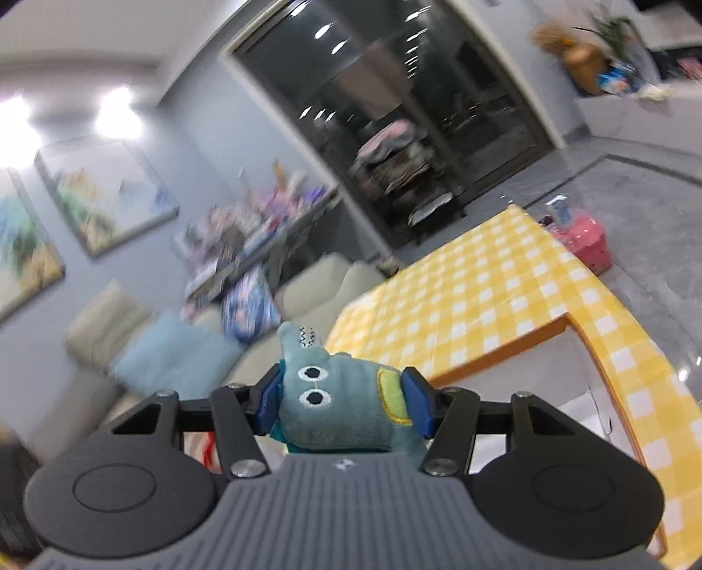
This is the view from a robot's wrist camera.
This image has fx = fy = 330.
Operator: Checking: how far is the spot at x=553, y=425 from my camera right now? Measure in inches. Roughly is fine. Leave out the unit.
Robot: 3
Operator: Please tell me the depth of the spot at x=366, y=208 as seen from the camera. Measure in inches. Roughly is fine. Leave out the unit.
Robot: 102
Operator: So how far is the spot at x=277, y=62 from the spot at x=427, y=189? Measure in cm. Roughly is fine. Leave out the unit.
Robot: 162
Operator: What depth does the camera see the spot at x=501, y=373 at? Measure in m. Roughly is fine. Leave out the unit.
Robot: 0.27
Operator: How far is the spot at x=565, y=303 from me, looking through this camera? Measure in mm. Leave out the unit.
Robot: 380
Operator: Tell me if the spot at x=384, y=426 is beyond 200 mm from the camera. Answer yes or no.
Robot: no
